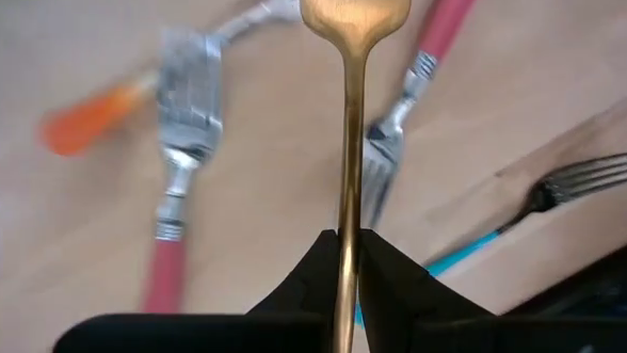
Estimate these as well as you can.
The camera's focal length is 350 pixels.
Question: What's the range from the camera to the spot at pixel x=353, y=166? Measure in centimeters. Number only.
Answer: 9.5

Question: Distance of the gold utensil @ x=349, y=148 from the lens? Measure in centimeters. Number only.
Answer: 9.4

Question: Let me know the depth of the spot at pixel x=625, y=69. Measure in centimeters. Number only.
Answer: 18.3

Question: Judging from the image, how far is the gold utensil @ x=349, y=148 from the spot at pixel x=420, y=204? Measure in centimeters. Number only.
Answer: 11.2

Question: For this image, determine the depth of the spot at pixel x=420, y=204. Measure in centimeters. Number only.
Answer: 19.2

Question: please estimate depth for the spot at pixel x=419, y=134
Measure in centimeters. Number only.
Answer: 18.0

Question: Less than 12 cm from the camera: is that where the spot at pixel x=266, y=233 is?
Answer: No

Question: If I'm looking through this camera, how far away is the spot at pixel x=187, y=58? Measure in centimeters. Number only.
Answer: 15.8

